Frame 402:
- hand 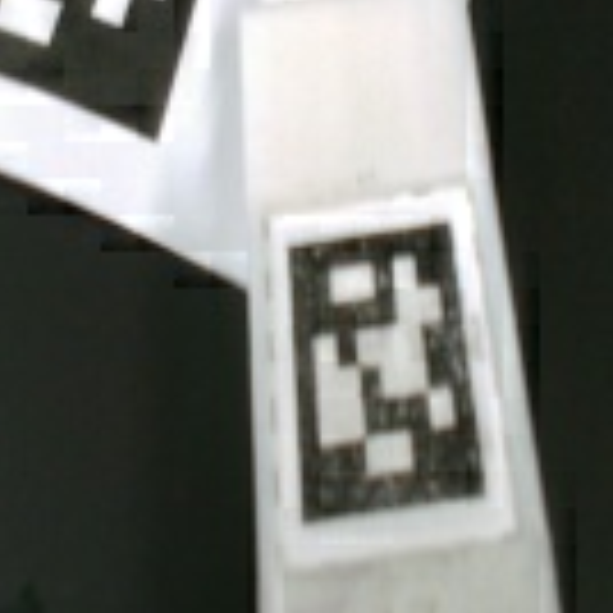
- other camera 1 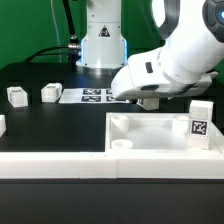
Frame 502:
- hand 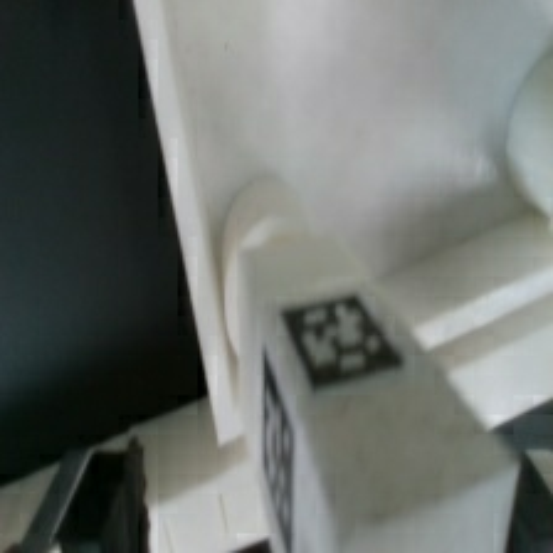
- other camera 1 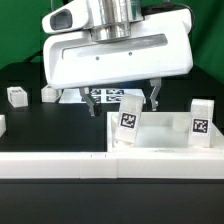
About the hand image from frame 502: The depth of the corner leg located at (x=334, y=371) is 7.6 cm.
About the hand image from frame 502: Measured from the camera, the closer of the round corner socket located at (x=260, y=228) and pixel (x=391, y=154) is the round corner socket located at (x=260, y=228).
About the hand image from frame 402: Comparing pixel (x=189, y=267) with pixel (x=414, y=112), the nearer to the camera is pixel (x=414, y=112).
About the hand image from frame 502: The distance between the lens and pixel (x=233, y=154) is 13.7 cm.
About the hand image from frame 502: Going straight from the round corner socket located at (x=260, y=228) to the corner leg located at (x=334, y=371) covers 5.2 cm.
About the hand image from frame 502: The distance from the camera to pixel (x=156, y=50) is 10.1 cm.
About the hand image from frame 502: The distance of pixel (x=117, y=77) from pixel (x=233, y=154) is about 3.9 cm.
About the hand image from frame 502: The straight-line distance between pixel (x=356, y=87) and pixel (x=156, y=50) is 7.0 cm.
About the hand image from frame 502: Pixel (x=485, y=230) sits 16.1 cm from the camera.
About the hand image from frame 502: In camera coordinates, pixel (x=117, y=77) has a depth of 12.6 cm.
